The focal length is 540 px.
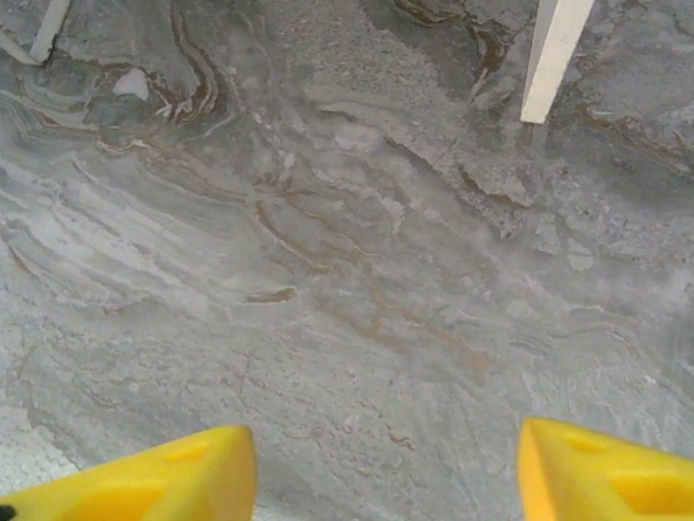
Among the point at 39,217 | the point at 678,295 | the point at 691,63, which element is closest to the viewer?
the point at 678,295

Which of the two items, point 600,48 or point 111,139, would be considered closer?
point 600,48

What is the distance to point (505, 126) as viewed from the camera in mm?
267

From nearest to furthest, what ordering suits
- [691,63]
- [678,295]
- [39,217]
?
[678,295] → [691,63] → [39,217]

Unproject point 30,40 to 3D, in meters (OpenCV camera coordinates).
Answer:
(-0.186, -0.130, 0.322)

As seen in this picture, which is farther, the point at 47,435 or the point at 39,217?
the point at 39,217

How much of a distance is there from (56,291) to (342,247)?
149 millimetres

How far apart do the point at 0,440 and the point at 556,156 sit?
30.5 centimetres

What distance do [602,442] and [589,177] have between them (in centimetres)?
20.5

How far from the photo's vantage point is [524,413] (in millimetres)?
236

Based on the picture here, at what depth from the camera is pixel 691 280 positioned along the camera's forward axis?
23.7cm

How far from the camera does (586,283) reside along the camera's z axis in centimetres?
24.4

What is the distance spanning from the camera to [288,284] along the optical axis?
0.266 metres

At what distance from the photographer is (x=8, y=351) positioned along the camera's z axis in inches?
11.02

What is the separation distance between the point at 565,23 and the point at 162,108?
213 mm

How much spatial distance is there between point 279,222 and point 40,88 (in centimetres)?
16.7

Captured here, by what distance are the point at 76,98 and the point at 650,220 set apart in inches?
12.33

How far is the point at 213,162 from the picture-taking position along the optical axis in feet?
0.940

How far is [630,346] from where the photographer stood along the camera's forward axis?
0.235 metres

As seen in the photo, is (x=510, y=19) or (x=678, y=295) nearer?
(x=678, y=295)

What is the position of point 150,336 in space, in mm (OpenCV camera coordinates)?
(-96, 37, 270)

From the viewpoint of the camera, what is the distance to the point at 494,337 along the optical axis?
0.245 m

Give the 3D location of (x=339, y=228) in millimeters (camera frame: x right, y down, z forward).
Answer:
(-3, -16, 268)
